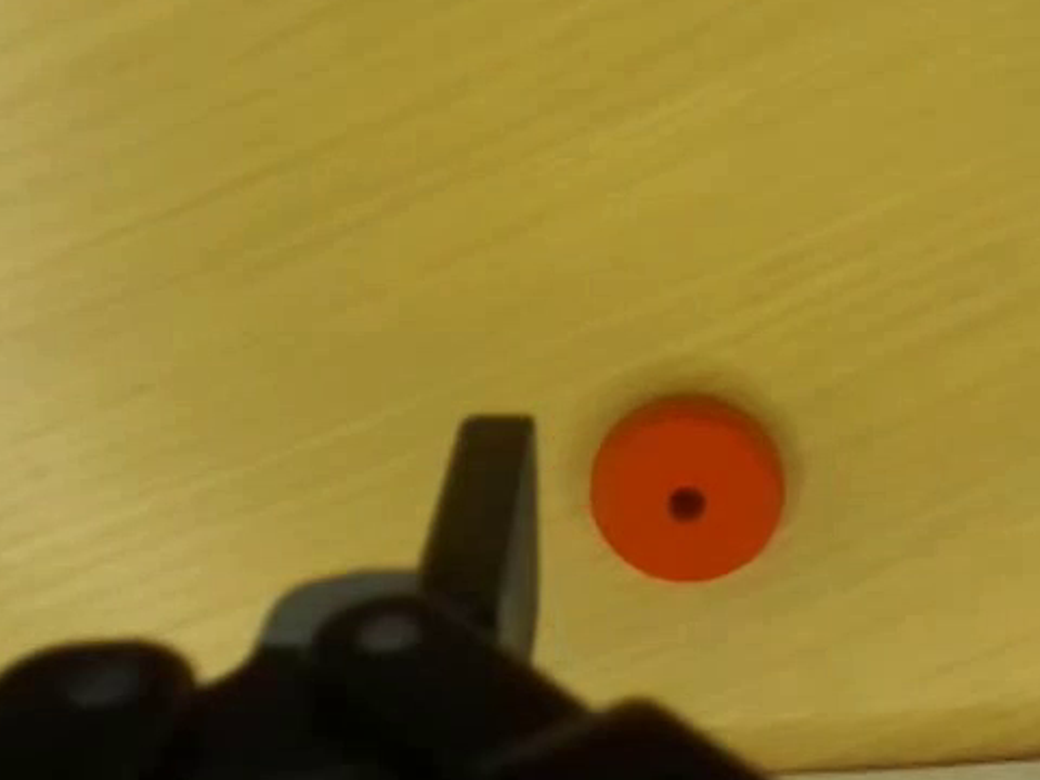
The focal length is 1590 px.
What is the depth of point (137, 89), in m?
0.286
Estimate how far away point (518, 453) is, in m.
0.147
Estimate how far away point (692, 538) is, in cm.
30.1
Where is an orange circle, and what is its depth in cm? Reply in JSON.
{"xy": [683, 469], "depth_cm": 29.7}
